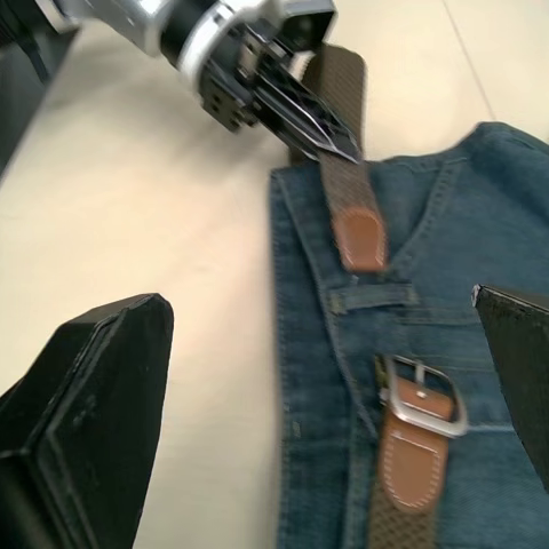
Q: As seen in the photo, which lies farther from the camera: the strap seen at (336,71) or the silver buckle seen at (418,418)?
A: strap
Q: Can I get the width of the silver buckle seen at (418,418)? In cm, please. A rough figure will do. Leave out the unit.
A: 4
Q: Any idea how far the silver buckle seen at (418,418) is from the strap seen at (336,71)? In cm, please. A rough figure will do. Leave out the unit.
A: 22
